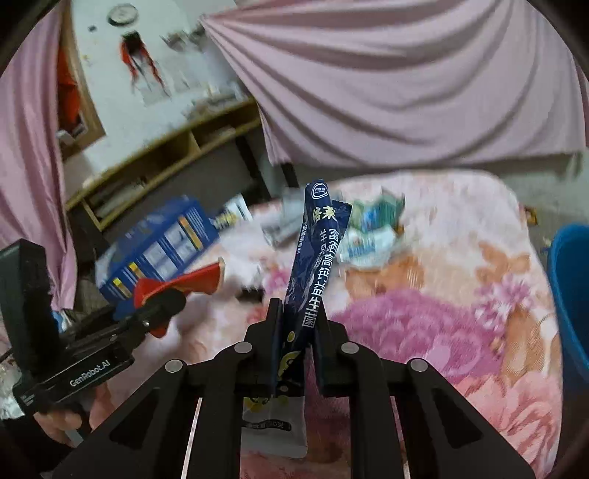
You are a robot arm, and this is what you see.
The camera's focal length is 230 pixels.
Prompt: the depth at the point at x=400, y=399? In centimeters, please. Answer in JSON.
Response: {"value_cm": 6.1}

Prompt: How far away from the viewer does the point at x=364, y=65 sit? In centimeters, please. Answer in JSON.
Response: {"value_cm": 69.5}

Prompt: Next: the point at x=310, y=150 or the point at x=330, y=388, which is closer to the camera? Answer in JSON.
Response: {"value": "point at x=330, y=388"}

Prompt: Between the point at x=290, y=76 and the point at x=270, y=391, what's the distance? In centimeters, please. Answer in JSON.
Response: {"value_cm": 114.6}

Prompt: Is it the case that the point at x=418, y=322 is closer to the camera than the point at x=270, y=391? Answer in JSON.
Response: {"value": false}

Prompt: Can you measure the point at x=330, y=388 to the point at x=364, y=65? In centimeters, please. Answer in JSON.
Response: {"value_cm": 106.5}

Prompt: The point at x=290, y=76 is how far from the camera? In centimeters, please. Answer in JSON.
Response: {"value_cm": 84.4}

